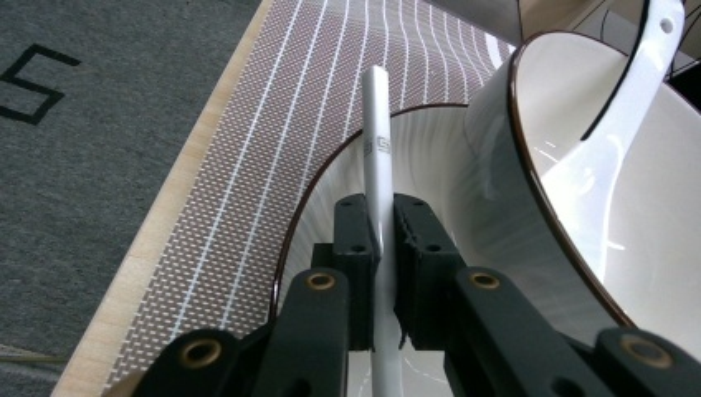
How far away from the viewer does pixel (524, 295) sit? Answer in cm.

6.9cm

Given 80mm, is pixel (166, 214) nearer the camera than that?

no

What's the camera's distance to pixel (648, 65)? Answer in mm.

125mm

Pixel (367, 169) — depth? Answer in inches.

3.9in

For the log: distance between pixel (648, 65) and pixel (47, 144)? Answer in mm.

938mm

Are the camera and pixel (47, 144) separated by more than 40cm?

yes

